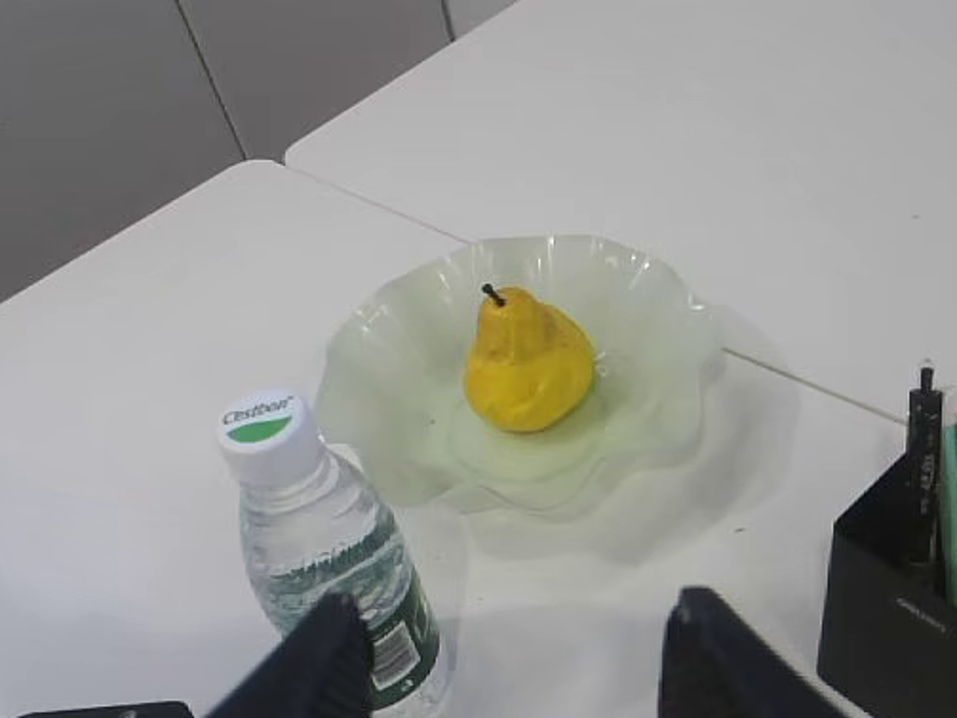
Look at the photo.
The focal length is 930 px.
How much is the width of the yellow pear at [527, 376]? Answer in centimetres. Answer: I'd say 7.0 cm.
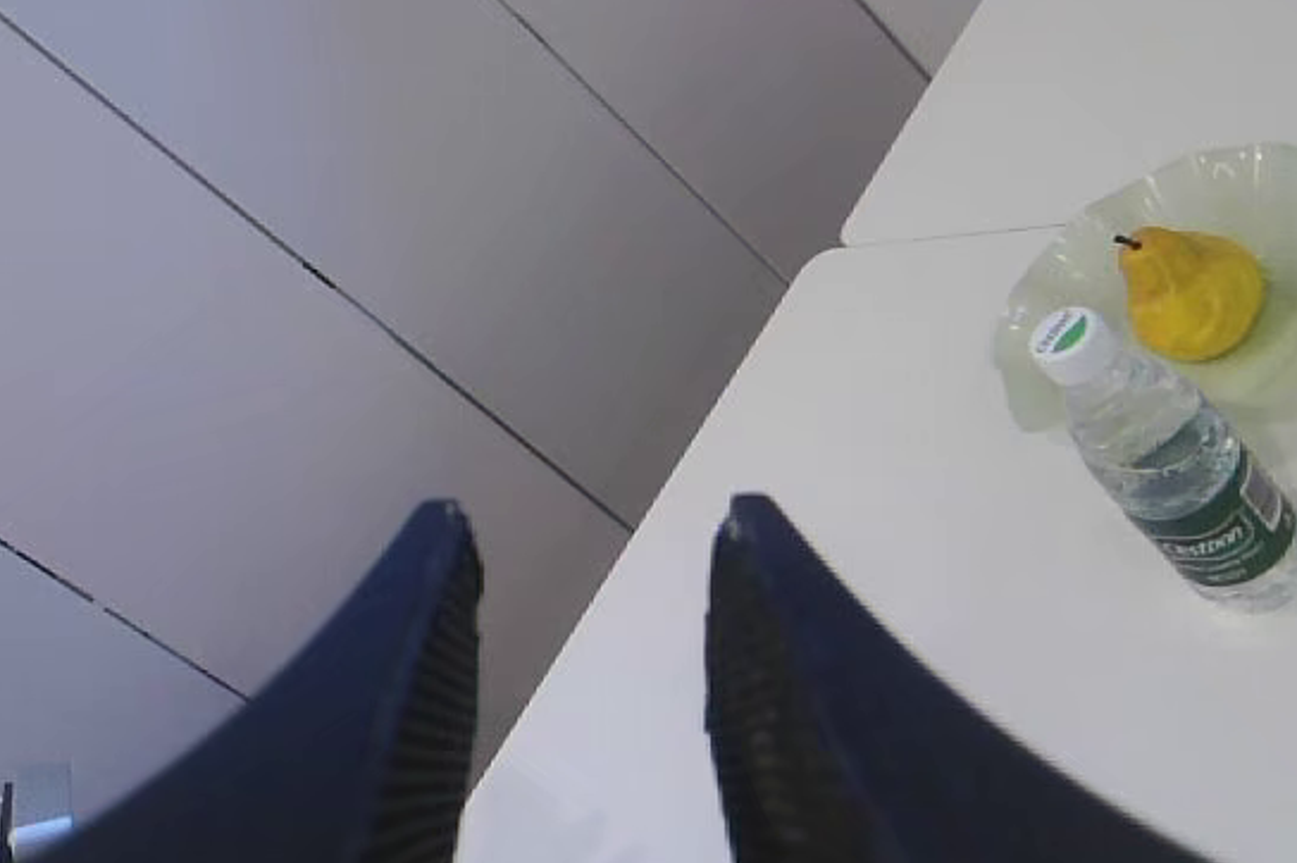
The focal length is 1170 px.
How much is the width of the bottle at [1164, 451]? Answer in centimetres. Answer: I'd say 5.6 cm.
